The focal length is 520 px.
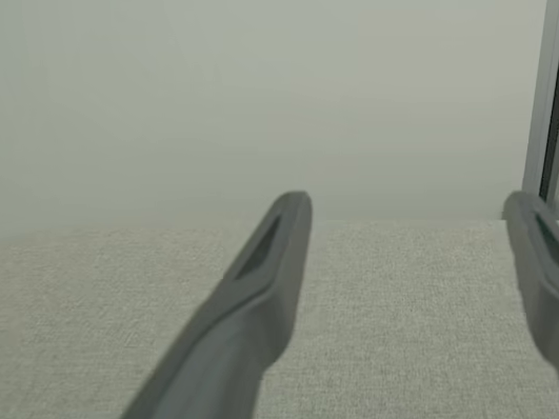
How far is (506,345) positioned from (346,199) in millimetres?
563

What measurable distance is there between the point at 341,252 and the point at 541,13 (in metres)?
0.499

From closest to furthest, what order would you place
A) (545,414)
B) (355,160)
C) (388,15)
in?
(545,414), (388,15), (355,160)

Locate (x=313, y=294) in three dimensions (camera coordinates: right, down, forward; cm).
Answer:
(2.4, 5.9, 36.5)

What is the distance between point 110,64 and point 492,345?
708mm

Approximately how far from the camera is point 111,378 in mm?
313

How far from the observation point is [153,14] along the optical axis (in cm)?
77.5

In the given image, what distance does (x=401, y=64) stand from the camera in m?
0.726

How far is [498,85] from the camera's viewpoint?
0.706 metres

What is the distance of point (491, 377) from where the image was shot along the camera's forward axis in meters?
0.266

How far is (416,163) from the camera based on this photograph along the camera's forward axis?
2.583 feet

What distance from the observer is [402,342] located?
1.000 ft

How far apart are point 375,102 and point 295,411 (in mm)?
574

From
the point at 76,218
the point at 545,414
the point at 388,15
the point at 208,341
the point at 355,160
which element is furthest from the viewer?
the point at 76,218

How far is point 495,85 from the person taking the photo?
2.319 ft

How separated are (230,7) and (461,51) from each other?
330 mm

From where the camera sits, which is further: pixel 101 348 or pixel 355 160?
pixel 355 160

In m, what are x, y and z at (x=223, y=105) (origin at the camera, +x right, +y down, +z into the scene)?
(-0.078, -0.156, 0.813)

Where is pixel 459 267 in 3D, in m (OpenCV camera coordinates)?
(0.136, 0.045, 0.373)

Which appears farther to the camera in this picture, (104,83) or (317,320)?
(104,83)

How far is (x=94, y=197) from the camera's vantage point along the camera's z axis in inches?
36.57

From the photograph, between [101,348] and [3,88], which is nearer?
[101,348]

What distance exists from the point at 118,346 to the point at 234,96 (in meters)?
0.529
